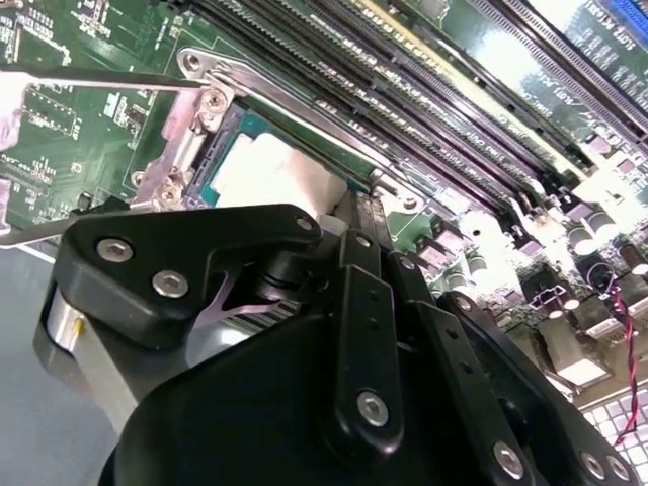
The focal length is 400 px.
Is it the spot at pixel <602, 367> or the spot at pixel <556, 43> that's closer to the camera?

The spot at pixel <556, 43>.

Is it the spot at pixel <79, 112> or the spot at pixel <359, 381> that's closer to the camera?

The spot at pixel <359, 381>.

Is it the spot at pixel <54, 115> or the spot at pixel <170, 248> that's closer to the camera?

The spot at pixel <170, 248>.

Between the spot at pixel <79, 112> and the spot at pixel <359, 381>, how far is it (inches)?

Approx. 5.7 inches.

does the spot at pixel <311, 161> sit further than 8 inches away from the lens

No.

